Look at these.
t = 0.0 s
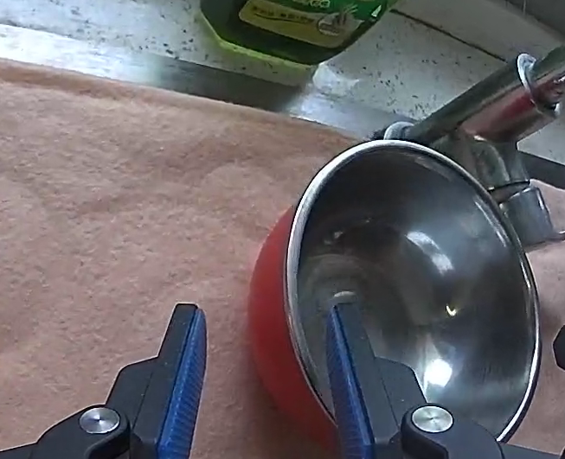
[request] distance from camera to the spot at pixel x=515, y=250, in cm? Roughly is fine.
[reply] 19
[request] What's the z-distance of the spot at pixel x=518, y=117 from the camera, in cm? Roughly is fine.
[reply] 23
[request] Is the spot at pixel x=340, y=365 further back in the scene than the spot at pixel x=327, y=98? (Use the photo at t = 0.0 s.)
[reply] no
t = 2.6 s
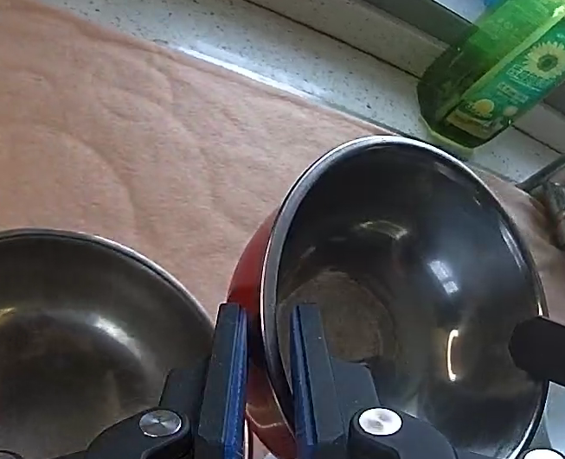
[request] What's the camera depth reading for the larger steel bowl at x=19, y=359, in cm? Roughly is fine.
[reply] 19
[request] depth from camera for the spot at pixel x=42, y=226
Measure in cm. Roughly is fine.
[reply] 25
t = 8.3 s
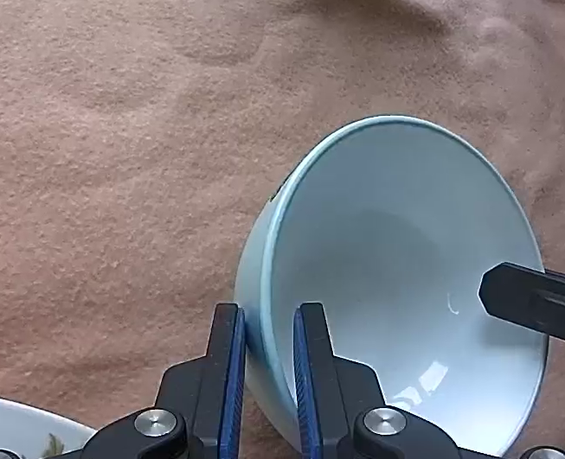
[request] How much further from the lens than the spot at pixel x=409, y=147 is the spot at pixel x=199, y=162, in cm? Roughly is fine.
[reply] 4
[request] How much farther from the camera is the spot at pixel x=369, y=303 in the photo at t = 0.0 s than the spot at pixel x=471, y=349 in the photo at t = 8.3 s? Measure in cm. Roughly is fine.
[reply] 3
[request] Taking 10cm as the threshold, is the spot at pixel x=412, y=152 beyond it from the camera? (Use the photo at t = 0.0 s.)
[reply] yes
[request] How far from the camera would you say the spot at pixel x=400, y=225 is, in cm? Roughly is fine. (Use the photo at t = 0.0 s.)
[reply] 20
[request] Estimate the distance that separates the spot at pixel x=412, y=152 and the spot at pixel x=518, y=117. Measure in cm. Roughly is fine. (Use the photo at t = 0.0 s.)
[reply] 8
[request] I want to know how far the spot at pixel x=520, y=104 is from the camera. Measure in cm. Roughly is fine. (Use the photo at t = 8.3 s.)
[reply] 32
